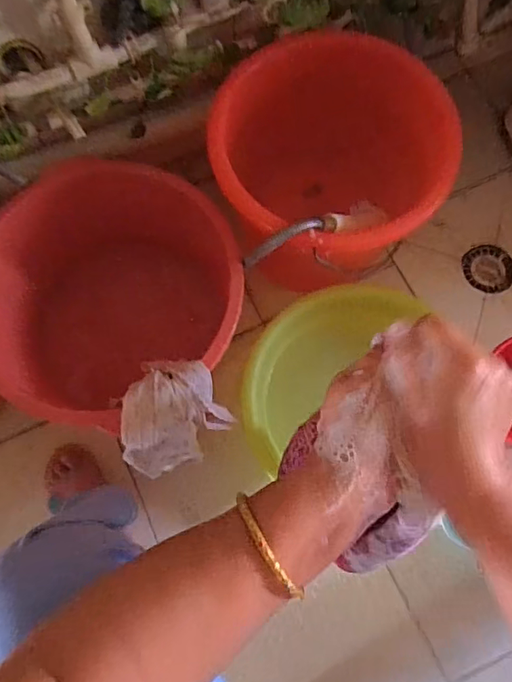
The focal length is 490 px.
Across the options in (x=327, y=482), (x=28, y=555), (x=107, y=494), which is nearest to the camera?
(x=327, y=482)

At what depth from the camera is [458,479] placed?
285 millimetres

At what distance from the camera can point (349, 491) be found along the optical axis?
0.280 metres

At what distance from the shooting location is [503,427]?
297 mm

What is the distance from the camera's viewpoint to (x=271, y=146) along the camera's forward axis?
81.6 centimetres

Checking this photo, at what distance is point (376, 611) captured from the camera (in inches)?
28.17

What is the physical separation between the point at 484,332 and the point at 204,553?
2.288ft

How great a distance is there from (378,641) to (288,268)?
1.918 feet

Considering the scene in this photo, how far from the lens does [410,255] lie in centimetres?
88.2

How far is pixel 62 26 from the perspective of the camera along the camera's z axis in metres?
0.563

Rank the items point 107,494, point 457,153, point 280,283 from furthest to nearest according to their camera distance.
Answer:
point 280,283 → point 457,153 → point 107,494

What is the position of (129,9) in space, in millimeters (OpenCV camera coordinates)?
(-149, -390, 574)

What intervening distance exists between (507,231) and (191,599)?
2.854ft

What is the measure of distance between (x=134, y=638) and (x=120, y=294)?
0.773 metres

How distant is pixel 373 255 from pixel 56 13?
480mm

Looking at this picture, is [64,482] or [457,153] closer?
[457,153]

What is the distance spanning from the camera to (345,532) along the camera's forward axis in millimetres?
283

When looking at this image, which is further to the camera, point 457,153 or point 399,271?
point 399,271

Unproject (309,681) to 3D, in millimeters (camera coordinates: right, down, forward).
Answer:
(74, 476, 682)

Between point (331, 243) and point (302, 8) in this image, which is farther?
point (302, 8)

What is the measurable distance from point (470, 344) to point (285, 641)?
0.601m

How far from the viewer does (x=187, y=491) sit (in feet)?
2.570

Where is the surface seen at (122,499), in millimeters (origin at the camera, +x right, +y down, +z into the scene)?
(-154, 184, 566)
